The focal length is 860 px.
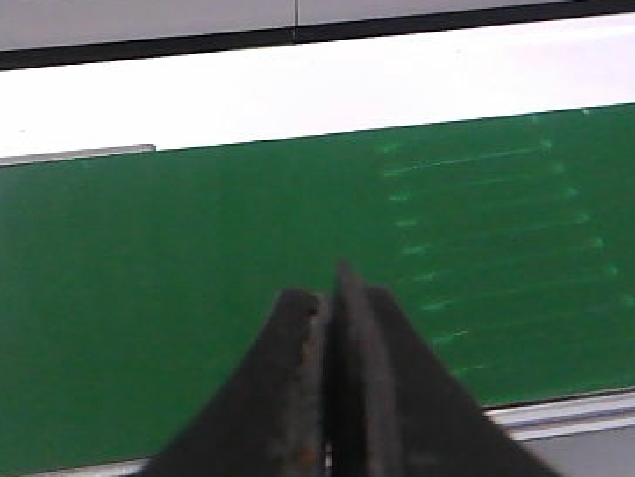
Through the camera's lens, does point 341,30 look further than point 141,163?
Yes

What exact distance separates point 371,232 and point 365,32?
9.93 inches

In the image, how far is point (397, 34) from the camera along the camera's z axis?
0.57 metres

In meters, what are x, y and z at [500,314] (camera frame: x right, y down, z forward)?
(0.069, 0.028, 0.330)

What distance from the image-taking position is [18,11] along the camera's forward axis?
52.2 centimetres

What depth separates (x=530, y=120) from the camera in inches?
15.94

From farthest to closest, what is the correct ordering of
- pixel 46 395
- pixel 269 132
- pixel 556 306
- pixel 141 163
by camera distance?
pixel 269 132 > pixel 141 163 > pixel 556 306 > pixel 46 395

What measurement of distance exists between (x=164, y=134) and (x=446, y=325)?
242 millimetres

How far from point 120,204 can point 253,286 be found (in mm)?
74

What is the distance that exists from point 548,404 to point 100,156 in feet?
0.71

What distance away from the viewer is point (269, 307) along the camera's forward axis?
0.33 meters

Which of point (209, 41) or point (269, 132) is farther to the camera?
point (209, 41)

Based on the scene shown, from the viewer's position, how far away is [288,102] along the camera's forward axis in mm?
522

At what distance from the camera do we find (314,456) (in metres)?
0.08

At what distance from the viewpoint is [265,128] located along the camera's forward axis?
50.5 centimetres

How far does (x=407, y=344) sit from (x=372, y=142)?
305mm

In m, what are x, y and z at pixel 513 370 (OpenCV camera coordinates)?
(0.070, 0.047, 0.314)

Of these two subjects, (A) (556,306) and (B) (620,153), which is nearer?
(A) (556,306)

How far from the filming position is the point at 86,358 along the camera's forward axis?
1.049ft

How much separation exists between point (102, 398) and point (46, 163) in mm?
127

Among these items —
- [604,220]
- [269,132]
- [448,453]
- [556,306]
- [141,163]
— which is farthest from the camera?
[269,132]

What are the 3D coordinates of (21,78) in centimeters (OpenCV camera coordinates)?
(-18.5, -10.1, 53.9)

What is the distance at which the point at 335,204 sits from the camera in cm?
37.0
